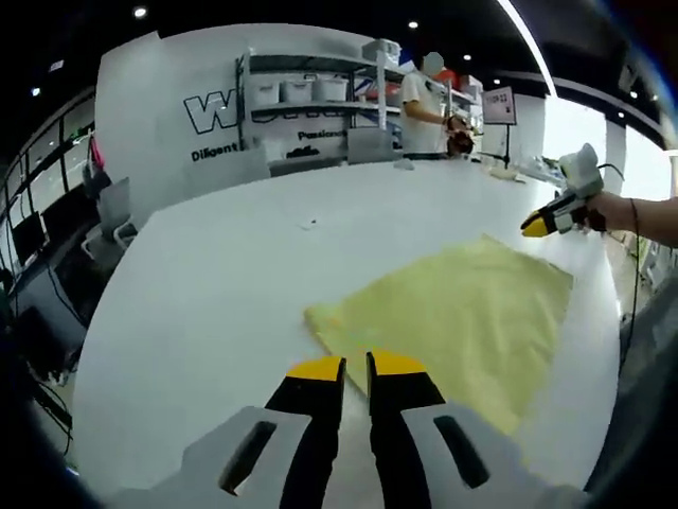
Pixel (x=370, y=94) — depth, in metres? Return JSON.
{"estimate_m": 2.456}

Camera-to-pixel (x=444, y=209) range, in metres? Return JSON.
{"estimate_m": 0.507}

From where this photo was taken, how far away is pixel (x=218, y=151), in metres? Return JSON.
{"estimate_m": 1.994}

